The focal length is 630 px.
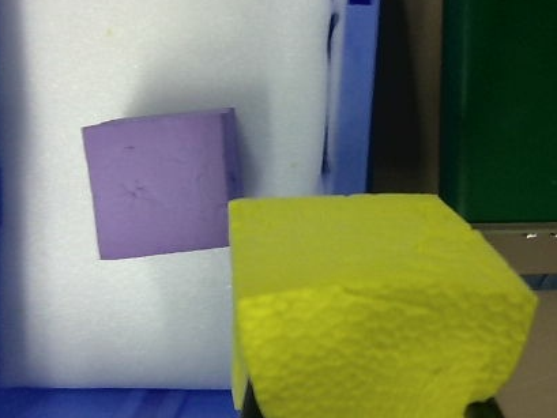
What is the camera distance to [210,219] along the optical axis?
0.29 meters

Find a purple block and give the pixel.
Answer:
(162, 184)

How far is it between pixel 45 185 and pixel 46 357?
96 millimetres

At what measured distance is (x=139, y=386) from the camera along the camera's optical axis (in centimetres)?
35.9

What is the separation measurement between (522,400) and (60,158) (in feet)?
1.00

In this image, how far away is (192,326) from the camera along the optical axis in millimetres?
352

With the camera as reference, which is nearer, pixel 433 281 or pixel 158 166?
pixel 433 281

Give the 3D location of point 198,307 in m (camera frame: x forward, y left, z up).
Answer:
(0.350, 0.044, -0.053)

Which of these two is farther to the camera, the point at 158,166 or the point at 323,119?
the point at 323,119

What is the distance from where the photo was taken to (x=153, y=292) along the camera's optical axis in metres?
0.35

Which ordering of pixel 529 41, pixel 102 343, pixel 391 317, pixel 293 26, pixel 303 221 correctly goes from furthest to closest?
1. pixel 102 343
2. pixel 293 26
3. pixel 529 41
4. pixel 303 221
5. pixel 391 317

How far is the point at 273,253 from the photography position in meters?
0.14

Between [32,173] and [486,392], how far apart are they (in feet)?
0.92

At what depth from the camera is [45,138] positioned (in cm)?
33.8

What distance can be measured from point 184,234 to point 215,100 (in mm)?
80

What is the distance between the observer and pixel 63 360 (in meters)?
0.36

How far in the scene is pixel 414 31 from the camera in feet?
1.14

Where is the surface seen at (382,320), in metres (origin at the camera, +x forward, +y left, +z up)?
(0.125, -0.021, -0.022)

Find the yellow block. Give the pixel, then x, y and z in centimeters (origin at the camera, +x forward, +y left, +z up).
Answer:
[377, 356], at (12.7, -2.0, -2.9)
